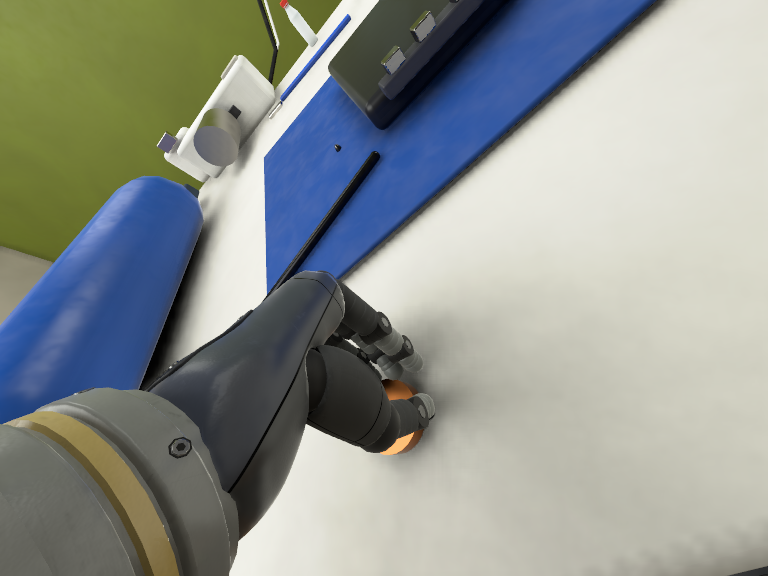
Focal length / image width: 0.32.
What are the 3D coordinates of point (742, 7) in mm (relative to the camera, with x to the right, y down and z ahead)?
(215, -168, 164)

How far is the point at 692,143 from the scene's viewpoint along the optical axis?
0.499 ft

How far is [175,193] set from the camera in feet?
2.341

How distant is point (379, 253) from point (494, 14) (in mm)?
290

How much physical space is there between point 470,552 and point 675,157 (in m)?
0.243

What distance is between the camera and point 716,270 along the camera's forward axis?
0.127 m

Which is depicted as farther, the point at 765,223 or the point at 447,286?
the point at 447,286

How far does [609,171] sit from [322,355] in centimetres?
20.7

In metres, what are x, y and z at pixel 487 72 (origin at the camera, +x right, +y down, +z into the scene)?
(0.103, -0.214, 0.272)

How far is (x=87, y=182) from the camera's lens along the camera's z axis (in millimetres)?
1606

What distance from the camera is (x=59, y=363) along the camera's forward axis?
1.278 feet

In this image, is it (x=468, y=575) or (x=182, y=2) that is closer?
(x=468, y=575)

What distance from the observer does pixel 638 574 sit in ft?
0.354

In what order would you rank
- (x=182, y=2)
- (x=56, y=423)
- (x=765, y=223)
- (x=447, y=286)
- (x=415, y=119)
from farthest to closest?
(x=182, y=2)
(x=415, y=119)
(x=447, y=286)
(x=765, y=223)
(x=56, y=423)

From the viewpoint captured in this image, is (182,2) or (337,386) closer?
(337,386)

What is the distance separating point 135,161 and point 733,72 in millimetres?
2287

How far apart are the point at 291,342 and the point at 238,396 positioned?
24mm

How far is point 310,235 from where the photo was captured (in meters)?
0.366

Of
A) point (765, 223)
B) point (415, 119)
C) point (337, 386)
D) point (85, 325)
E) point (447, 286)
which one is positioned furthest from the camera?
point (85, 325)

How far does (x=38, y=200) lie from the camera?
1598mm

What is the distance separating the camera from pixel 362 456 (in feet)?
0.658

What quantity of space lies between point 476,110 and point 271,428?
302mm

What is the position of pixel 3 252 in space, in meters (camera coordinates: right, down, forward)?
(-2.355, -0.220, 1.691)
